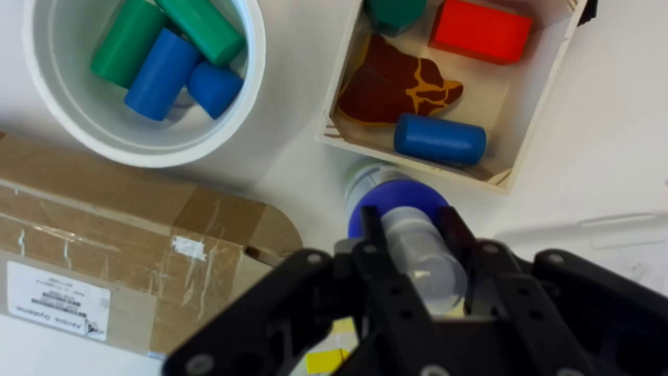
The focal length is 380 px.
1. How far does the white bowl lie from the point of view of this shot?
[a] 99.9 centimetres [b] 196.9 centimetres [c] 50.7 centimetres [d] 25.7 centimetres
d
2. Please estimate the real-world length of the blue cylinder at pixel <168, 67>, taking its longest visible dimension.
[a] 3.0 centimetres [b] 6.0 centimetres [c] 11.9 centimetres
b
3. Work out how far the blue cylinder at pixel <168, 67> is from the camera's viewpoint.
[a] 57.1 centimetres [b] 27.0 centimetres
b
